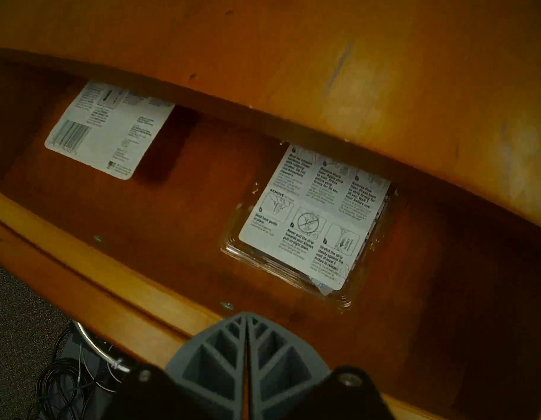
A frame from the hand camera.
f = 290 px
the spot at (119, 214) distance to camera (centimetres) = 21.6
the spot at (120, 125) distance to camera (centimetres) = 21.2
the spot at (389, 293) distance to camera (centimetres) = 19.1
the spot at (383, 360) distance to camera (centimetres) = 17.7
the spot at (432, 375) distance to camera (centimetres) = 17.2
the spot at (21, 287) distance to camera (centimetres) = 71.1
